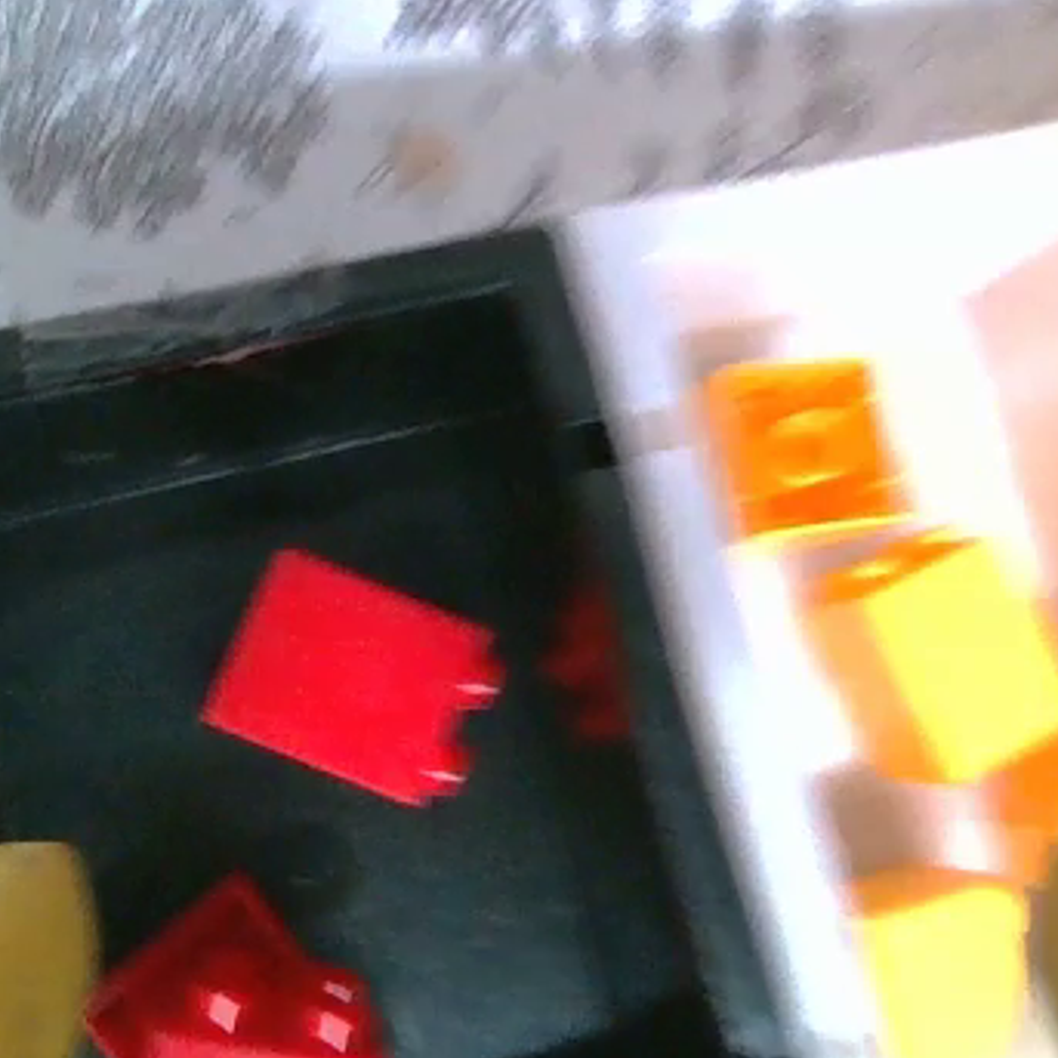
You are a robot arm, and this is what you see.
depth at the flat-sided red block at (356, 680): 20.2 cm
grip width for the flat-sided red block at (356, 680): 3.9 cm
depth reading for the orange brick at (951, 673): 22.4 cm
